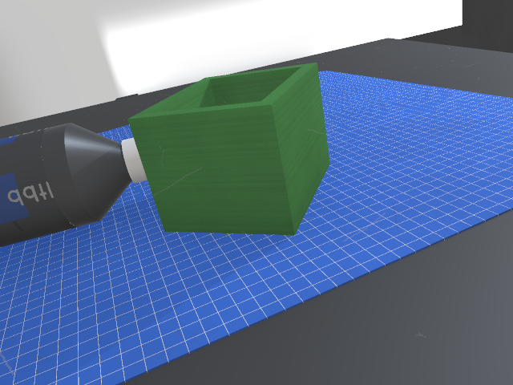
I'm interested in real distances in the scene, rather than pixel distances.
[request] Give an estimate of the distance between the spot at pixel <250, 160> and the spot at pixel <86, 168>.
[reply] 10.9 cm
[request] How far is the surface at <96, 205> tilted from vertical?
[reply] 24°
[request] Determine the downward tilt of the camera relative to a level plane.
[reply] 25°
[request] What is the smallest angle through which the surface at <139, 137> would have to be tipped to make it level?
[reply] 90°
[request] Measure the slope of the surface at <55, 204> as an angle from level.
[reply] 83°
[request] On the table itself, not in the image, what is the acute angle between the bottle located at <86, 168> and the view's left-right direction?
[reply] 12°
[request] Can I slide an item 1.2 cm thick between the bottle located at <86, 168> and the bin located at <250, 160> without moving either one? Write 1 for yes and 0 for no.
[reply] 1
